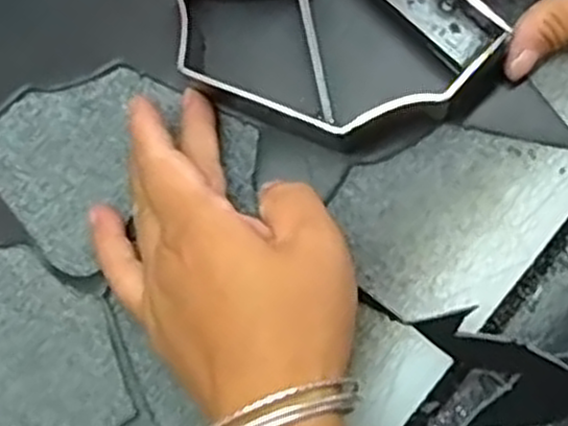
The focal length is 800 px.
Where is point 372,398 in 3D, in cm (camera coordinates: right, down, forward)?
(3.7, 7.7, 34.2)

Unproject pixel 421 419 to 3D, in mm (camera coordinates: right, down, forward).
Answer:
(63, 93, 373)

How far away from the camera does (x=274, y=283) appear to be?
297mm

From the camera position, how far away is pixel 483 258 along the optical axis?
349 mm

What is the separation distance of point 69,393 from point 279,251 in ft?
0.404

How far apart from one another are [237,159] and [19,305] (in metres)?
0.115

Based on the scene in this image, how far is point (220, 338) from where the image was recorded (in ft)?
0.982

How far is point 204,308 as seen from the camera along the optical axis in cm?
30.4

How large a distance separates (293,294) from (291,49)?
0.134 m

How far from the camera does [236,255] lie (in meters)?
0.302

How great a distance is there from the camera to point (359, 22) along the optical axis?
1.243 ft

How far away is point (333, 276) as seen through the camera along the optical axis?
30.3cm

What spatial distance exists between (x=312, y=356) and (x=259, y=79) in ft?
0.472

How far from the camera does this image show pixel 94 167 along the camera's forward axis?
379mm

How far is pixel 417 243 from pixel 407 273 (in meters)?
0.014

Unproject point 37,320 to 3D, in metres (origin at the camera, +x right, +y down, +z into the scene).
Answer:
(-0.108, 0.046, 0.369)

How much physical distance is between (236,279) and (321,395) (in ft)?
0.168

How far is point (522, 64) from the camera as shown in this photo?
0.348 metres
